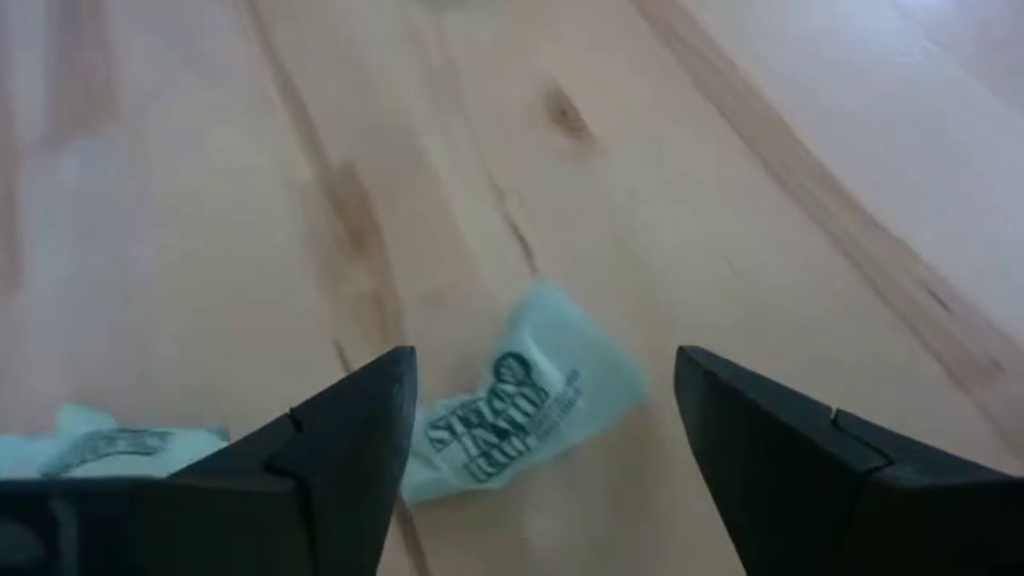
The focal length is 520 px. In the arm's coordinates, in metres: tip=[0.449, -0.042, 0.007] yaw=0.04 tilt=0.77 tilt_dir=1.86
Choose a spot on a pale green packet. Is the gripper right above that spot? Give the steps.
Pale green packet: at (564, 384)
Spot straight below the gripper: (559, 373)
Gap right in the picture ≈ 0.001 m
Gap up in the picture ≈ -0.003 m
Picture right, in the arm's axes = (cos(yaw), sin(yaw)) = (cos(0.04), sin(0.04)) = (0.999, 0.040)
Picture up, in the arm's axes = (-sin(yaw), cos(yaw)) = (-0.040, 0.999)
Move = gap right * picture right + gap up * picture up = 0.001 * (0.999, 0.040) + (-0.003) * (-0.040, 0.999) = (0.001, -0.003) m
Target = tip + move = (0.449, -0.042) + (0.001, -0.003) = (0.450, -0.045) m
Distance to move = sqrt(0.001^2 + (-0.003)^2) = 0.003 m
Lined up (within 0.02 m)? 0.003 < 0.02, so yes
